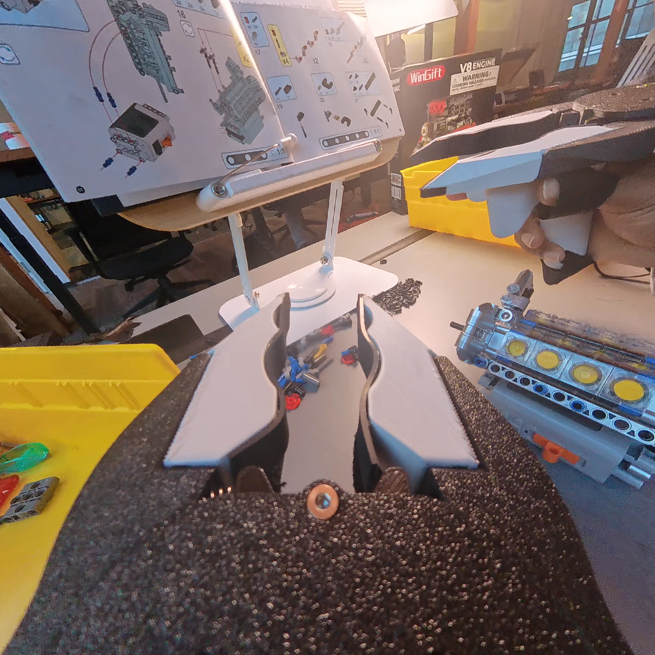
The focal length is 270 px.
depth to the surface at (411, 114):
20.3 inches
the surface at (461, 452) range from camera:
2.6 inches
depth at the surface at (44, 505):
7.7 inches
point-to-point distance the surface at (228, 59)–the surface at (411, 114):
16.9 inches
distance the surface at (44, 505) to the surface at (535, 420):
13.2 inches
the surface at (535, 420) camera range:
6.5 inches
